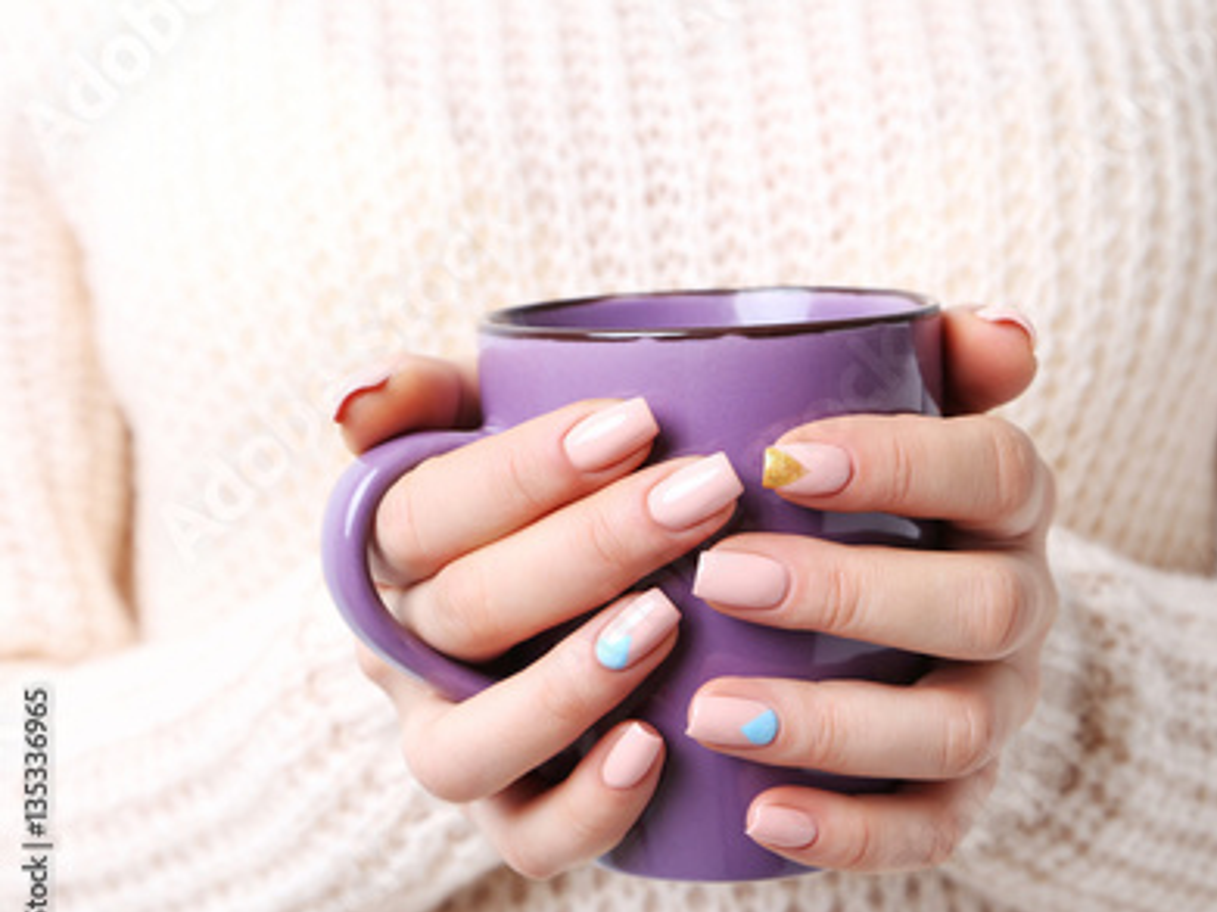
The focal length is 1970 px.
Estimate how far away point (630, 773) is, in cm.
37.1
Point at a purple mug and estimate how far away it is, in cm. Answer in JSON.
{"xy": [698, 412], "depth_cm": 36.0}
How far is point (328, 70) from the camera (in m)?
0.538
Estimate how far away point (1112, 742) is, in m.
0.495
